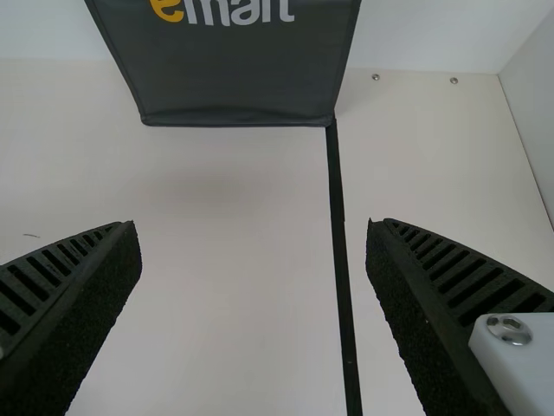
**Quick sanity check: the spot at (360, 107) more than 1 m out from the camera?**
no

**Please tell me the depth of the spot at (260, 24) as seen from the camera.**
0.368 m or so.

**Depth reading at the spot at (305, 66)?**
Close to 0.431 m.

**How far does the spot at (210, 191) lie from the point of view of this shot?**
It's about 0.485 m away.

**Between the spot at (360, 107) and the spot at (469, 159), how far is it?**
Best guess: 0.190 m.

